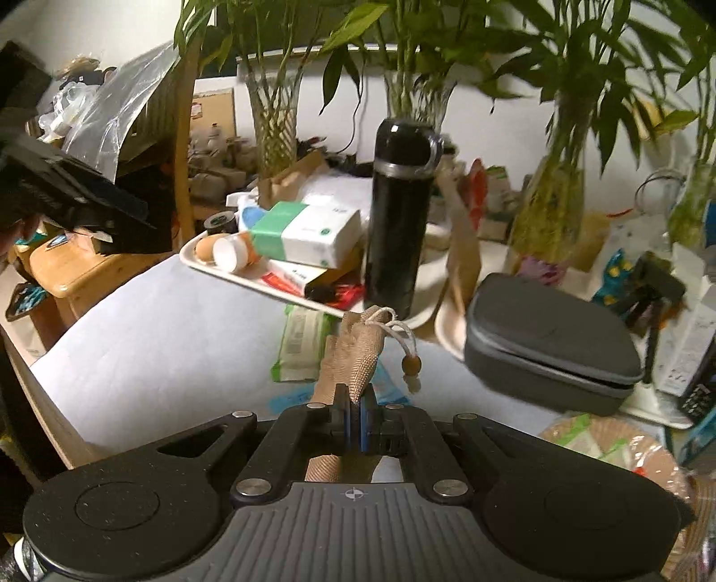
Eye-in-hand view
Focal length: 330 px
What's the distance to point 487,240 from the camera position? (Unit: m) About 0.710m
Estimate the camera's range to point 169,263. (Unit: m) About 0.518m
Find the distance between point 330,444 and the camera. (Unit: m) About 0.097m
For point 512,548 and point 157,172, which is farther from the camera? Point 157,172
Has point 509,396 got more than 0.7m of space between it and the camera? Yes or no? No
